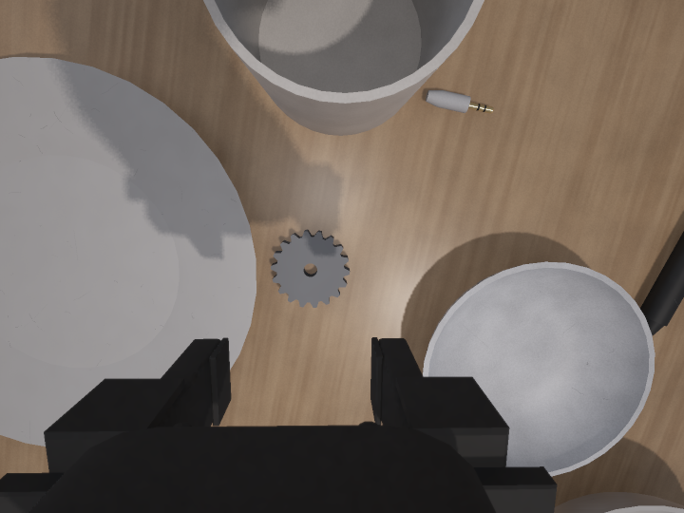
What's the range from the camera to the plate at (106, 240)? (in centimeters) 22.4 cm
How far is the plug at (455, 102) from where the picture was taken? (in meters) 0.209 m
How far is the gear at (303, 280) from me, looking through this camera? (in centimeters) 22.6 cm
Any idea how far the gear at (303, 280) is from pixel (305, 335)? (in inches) 1.4 in
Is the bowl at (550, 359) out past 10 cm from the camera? yes
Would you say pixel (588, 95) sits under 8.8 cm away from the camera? no
